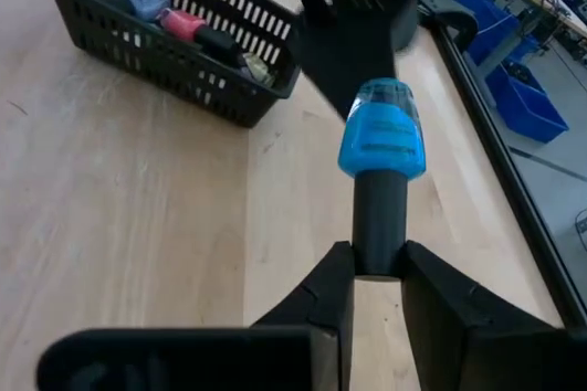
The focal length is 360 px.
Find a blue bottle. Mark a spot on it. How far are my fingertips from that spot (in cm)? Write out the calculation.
Where the fingertips would meet: at (373, 255), depth ≈ 10.9 cm
Blue bottle: at (381, 130), depth ≈ 10.5 cm
Forward = object depth − fingertip depth = 10.5 − 10.9 = -0.4 cm
Right of the fingertips ≈ 0.2 cm
Down from the fingertips ≈ -3.7 cm
Straight-line distance = √(forward² + right² + down²) = √((-0.4)² + 0.2² + (-3.7)²) = 3.7 cm
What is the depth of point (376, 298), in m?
0.244
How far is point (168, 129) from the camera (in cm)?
23.9
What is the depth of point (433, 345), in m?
0.073
